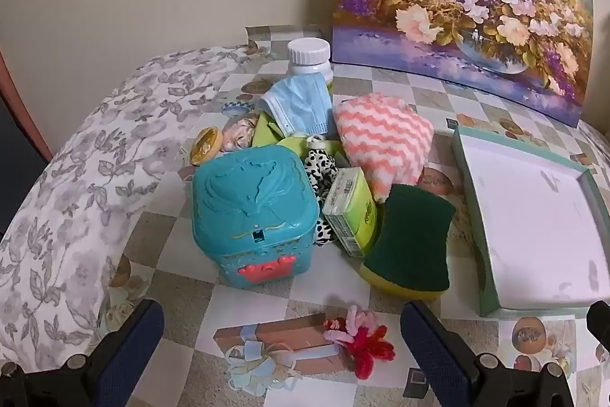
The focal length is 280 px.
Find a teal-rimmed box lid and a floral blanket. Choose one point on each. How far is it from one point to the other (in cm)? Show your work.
Teal-rimmed box lid: pixel (248, 191), depth ≈ 17.6 cm
Floral blanket: pixel (51, 269), depth ≈ 25.9 cm
Gap across the image ≈ 28.0 cm
Depth gap = 25.9 - 17.6 = 8.3 cm
Distance = √(gap across the image² + depth gap²) = √(28.0² + 8.3²) = 29.2 cm
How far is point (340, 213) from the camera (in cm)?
19.4
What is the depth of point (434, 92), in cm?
37.4
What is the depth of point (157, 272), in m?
0.25
